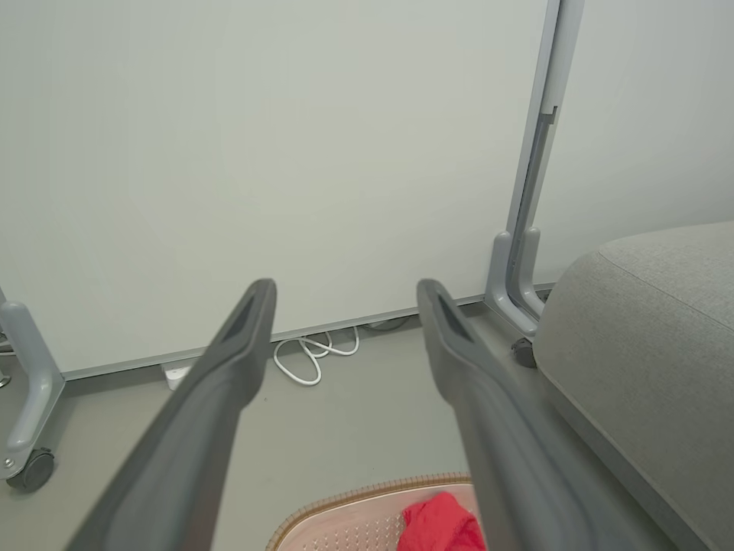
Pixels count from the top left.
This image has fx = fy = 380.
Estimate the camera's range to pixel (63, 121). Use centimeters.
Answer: around 50.5 centimeters
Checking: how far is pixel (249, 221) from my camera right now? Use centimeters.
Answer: around 65.8 centimeters
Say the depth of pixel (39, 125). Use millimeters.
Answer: around 498 millimeters
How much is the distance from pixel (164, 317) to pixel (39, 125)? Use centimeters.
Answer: around 36.4 centimeters
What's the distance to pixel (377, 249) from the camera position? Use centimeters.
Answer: around 76.7 centimeters
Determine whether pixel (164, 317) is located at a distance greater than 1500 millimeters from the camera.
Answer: no
